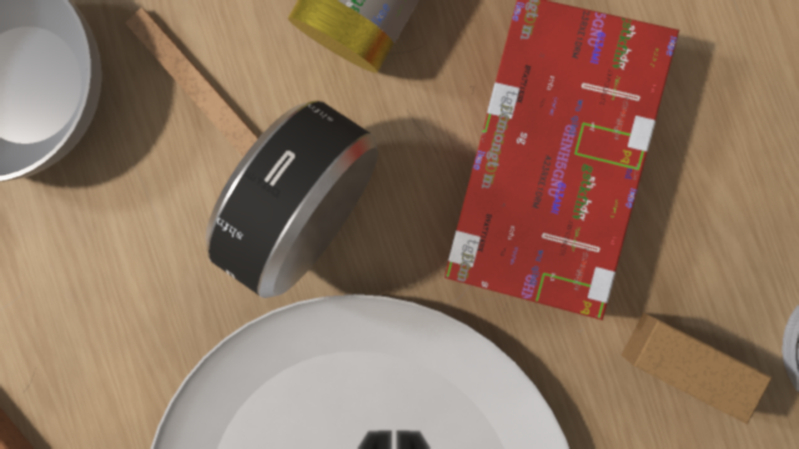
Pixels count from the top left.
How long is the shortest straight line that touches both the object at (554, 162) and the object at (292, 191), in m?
Roughly 0.04 meters.
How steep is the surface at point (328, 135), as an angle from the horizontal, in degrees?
Roughly 49°.
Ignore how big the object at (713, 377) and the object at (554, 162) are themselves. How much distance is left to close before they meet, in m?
Roughly 0.02 meters.
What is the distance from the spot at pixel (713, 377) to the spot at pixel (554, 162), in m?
Roughly 0.11 meters.
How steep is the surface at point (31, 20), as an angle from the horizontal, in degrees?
Roughly 31°.
